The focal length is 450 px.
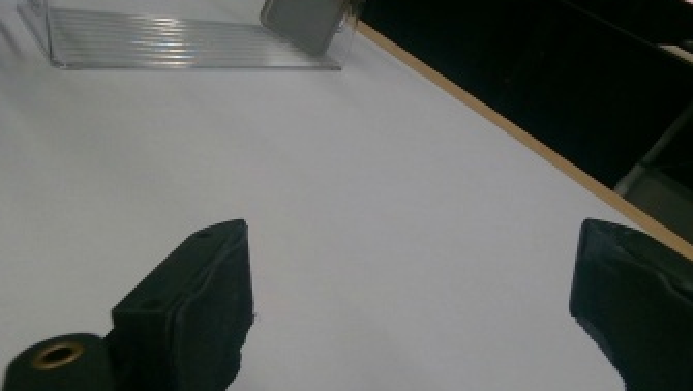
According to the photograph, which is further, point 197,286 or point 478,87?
point 478,87

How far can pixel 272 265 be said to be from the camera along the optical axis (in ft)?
0.736

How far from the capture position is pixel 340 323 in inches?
8.20

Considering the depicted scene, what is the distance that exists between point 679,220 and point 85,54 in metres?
1.762

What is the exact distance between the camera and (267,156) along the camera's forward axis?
0.300 meters

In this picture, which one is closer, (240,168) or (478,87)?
(240,168)

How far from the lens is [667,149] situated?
146.8 cm

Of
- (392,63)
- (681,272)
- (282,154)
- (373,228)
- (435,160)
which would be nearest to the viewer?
(681,272)

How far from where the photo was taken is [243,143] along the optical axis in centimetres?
30.3

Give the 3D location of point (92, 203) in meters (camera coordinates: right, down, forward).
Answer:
(-0.122, 0.004, 0.223)

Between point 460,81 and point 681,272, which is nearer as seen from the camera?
point 681,272

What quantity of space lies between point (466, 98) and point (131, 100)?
0.410m

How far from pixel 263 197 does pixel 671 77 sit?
3.459 ft

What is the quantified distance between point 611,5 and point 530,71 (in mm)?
307

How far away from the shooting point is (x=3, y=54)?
0.977ft

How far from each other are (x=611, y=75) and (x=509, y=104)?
356mm

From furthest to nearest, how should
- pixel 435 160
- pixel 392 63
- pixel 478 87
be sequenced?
pixel 478 87 > pixel 392 63 > pixel 435 160

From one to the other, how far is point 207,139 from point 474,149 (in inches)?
9.27

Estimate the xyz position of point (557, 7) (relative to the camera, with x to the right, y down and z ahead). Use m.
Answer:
(0.508, -0.453, 1.072)

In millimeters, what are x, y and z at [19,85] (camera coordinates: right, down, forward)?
(-193, -65, 279)

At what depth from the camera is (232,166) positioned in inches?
11.03

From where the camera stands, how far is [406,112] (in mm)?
429

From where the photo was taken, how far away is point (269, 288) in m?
0.213
